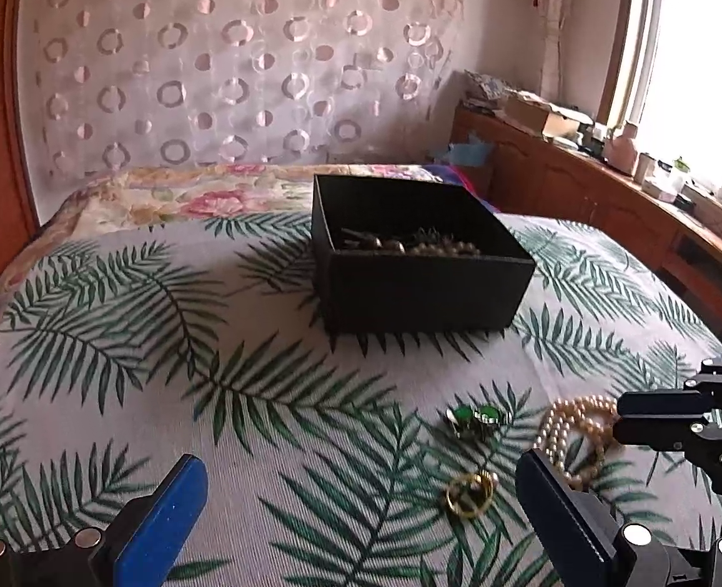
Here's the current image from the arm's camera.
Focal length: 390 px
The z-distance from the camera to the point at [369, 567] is 12.0 cm.
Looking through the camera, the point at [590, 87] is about 158.5 cm away.
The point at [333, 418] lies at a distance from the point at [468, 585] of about 10.0 cm.
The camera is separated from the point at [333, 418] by 17.9 cm.
